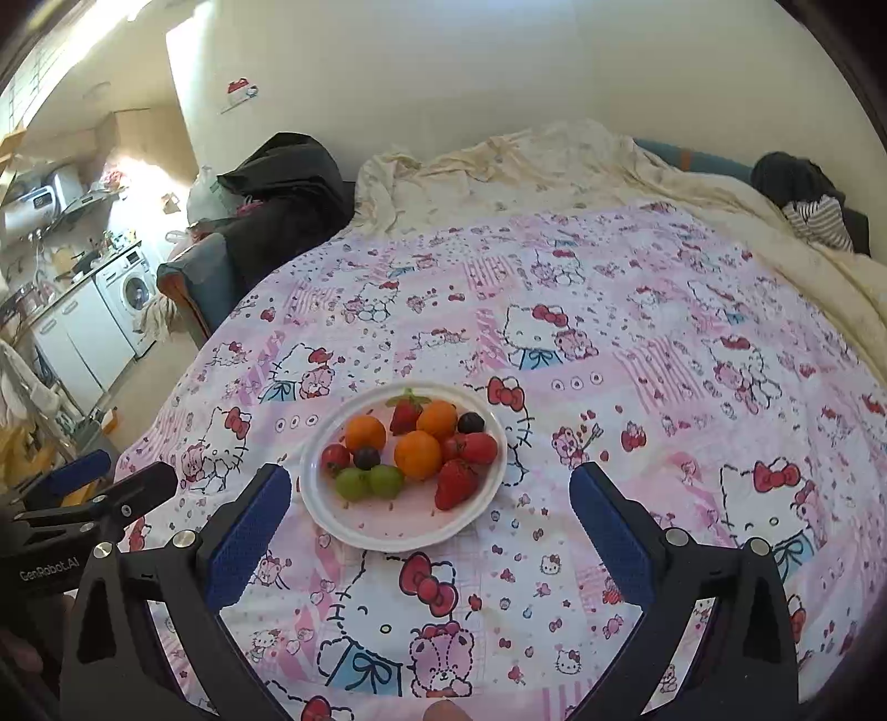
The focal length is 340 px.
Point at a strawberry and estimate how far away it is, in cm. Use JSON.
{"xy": [455, 484], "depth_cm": 27.5}
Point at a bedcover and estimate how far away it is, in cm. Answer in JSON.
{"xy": [637, 355], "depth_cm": 33.9}
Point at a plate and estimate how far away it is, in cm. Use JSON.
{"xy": [355, 532], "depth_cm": 25.9}
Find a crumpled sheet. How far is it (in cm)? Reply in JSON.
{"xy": [554, 166], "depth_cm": 111.6}
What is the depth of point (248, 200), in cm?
101.6
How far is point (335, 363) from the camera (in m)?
0.447
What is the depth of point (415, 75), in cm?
110.2
